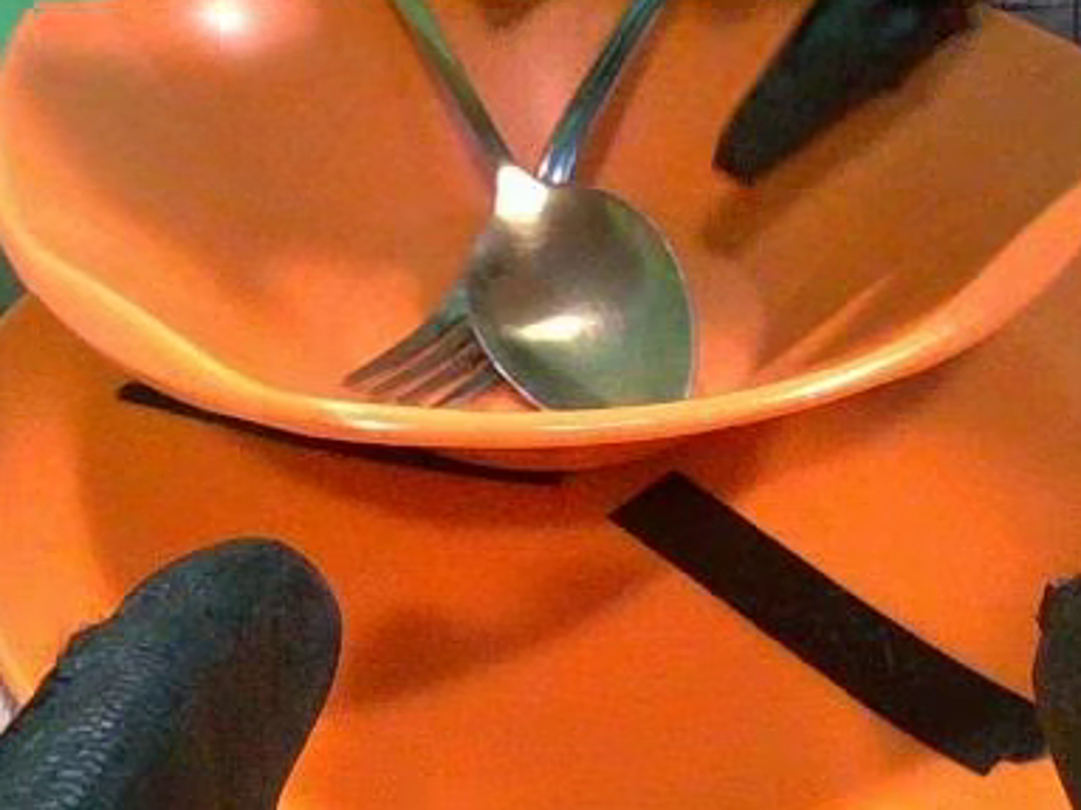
Measure the silver fork at (436, 365) to the orange plate at (580, 794), straight line.
Options: 88mm | 41mm | 190mm
-> 88mm
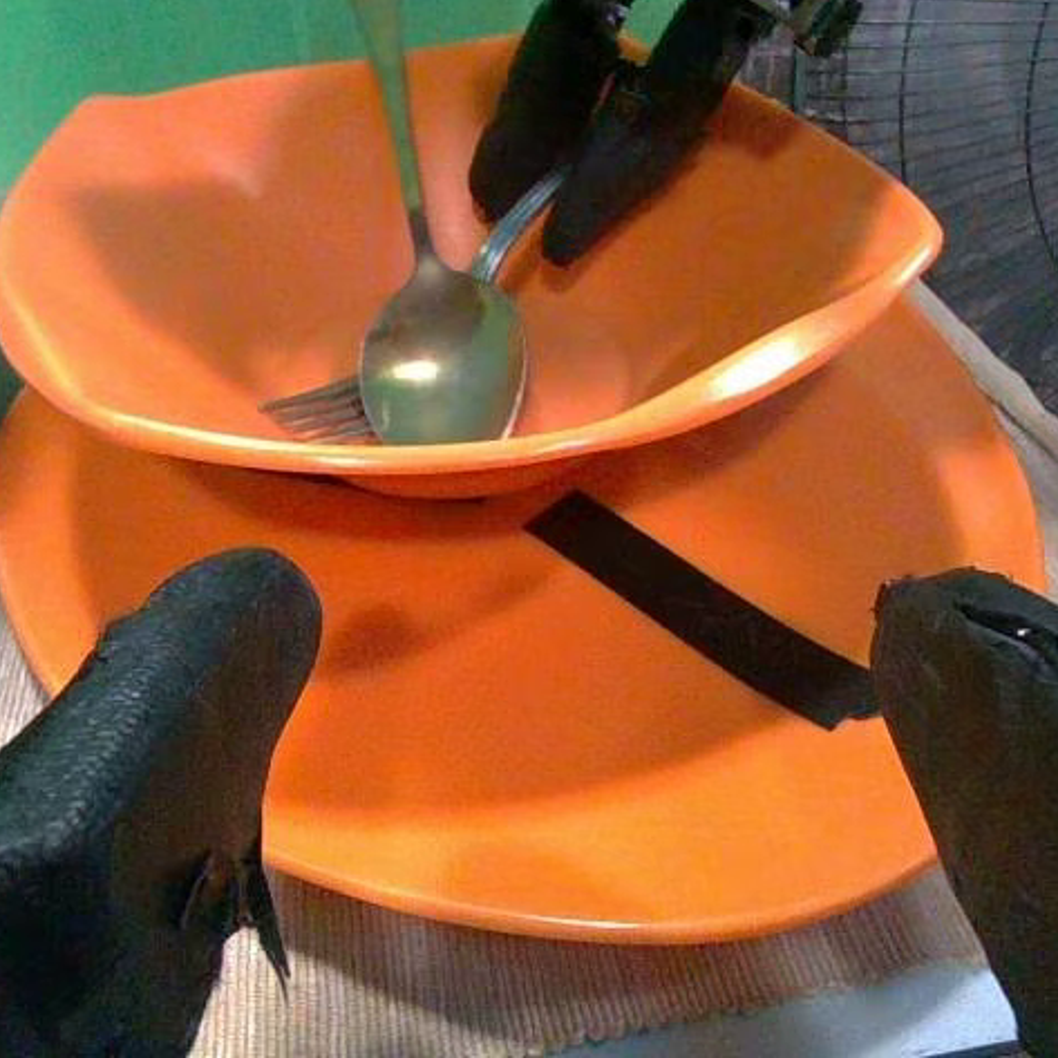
Measure the dark strip at (759, 649) to the spoon at (446, 354), straight line.
Options: 169mm | 91mm
-> 91mm
